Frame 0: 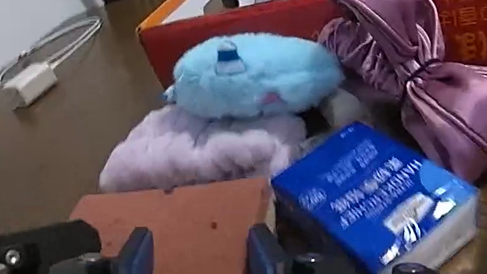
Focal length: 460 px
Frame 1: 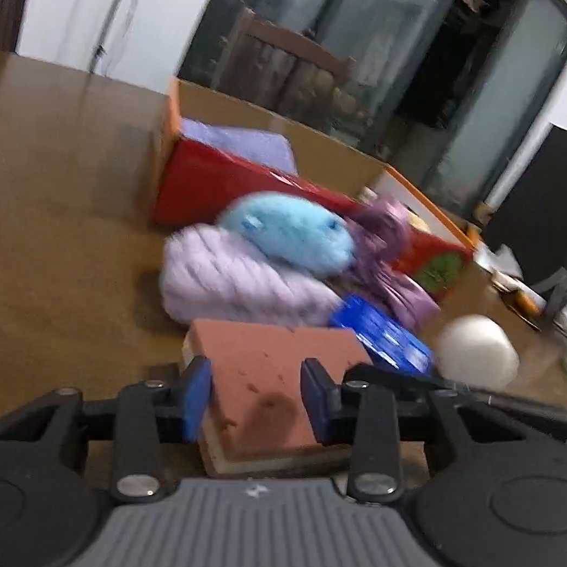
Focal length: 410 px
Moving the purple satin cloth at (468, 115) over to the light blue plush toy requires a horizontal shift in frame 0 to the left.
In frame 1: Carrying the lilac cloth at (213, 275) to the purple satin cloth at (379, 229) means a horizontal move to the right in the frame.
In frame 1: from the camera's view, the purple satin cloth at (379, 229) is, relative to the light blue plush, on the right.
